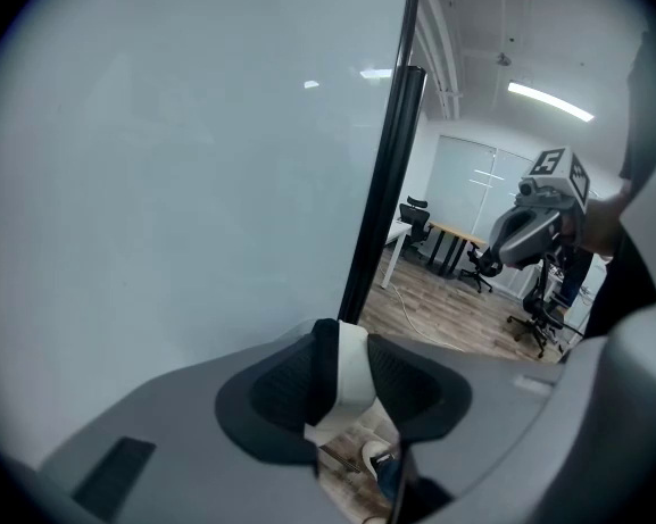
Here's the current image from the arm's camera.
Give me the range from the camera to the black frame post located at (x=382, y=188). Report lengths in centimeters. about 12.8 cm
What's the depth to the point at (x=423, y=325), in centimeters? about 147.3 cm
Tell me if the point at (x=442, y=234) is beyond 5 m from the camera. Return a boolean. false
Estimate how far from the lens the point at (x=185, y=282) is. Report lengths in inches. about 2.0 in
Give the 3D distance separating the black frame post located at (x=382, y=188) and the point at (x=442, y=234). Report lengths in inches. about 124.9 in
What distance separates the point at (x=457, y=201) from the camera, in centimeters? about 257.1 cm
